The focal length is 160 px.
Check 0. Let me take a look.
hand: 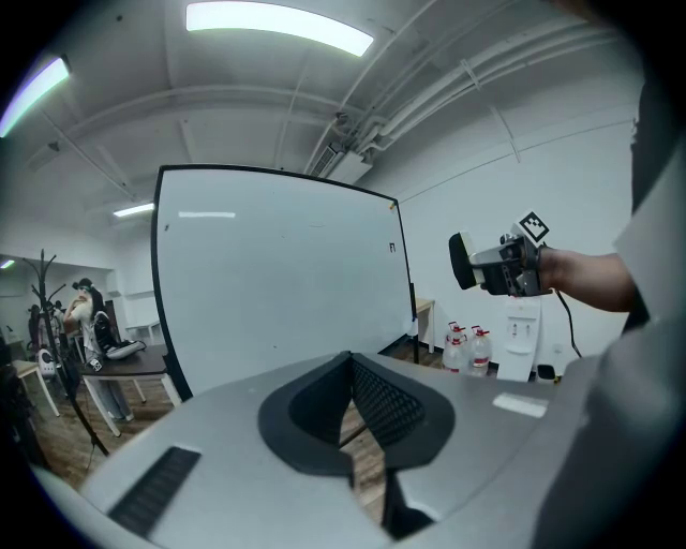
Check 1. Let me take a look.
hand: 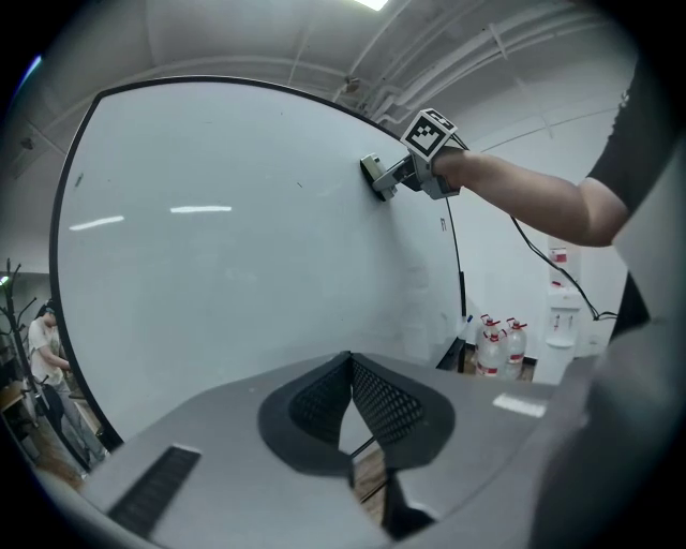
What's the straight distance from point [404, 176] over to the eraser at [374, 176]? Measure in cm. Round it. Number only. 7
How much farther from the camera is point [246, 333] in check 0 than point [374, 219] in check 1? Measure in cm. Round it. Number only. 10
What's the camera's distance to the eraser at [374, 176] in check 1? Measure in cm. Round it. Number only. 33
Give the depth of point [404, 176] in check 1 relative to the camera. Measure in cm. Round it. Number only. 29
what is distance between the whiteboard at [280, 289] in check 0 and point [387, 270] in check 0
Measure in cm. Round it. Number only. 60
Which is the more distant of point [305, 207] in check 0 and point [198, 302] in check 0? point [305, 207] in check 0
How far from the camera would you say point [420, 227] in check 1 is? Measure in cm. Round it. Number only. 50
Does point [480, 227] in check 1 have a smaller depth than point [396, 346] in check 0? No.
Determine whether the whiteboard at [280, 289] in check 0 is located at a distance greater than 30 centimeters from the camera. Yes.
